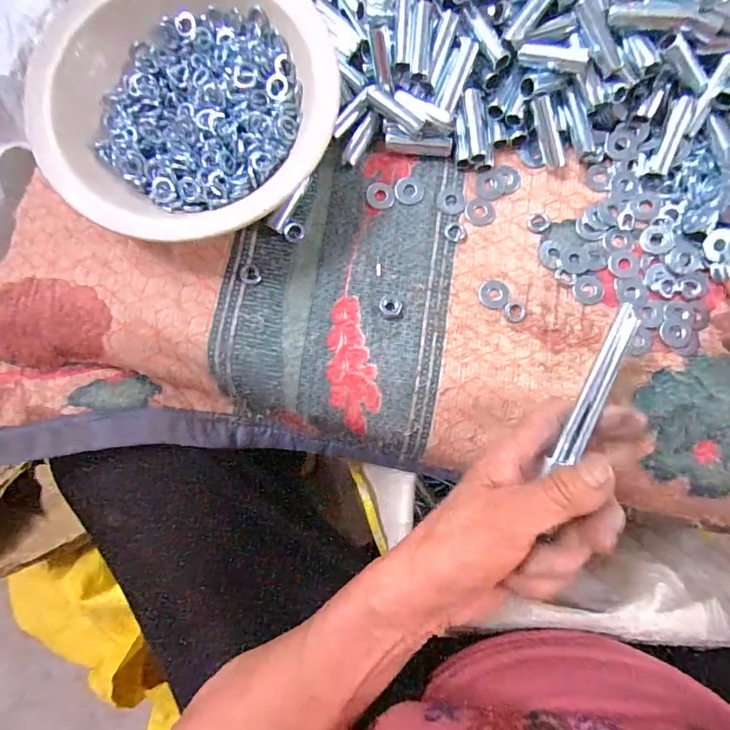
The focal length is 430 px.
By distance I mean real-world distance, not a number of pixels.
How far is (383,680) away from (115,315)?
0.258m

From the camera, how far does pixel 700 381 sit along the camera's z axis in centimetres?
25.5

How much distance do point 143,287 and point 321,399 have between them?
4.90 inches

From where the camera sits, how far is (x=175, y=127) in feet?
0.841

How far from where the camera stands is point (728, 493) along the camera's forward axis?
0.845 ft

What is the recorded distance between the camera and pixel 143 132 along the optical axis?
9.99 inches

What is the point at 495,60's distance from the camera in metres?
0.260

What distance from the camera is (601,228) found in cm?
27.5

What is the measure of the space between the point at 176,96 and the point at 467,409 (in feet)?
0.853

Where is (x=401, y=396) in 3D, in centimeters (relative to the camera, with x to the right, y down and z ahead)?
(2.2, 1.9, 26.1)

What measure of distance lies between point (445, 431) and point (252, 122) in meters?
0.215

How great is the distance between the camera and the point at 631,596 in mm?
350

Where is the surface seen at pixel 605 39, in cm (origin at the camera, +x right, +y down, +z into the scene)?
(13.6, -18.4, 24.4)

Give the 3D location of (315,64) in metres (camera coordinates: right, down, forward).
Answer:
(-0.028, -0.168, 0.241)

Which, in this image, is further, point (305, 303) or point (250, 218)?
point (305, 303)

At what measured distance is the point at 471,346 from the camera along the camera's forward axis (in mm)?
264

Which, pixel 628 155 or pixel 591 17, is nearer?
pixel 591 17

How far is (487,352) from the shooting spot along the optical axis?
10.30 inches

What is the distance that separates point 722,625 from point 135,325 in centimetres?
47.3

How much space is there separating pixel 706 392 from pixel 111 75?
407mm

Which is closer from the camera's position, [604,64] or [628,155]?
[604,64]
